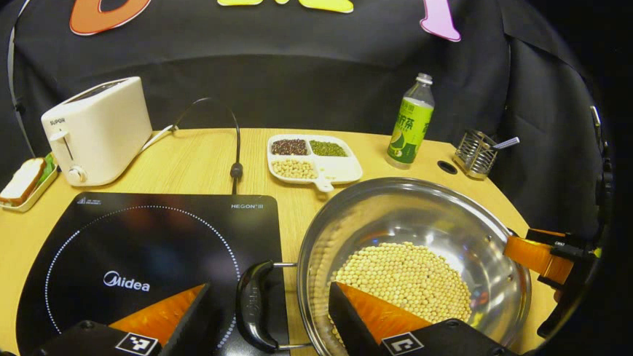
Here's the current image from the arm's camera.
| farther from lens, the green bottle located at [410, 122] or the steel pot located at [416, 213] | The green bottle. |
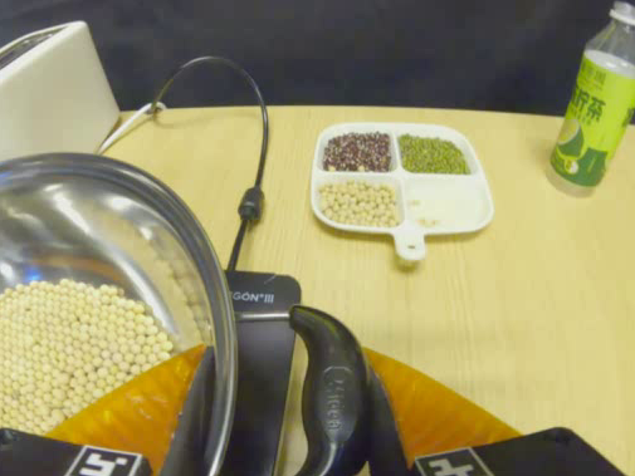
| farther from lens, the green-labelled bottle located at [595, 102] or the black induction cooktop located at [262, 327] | The green-labelled bottle. |
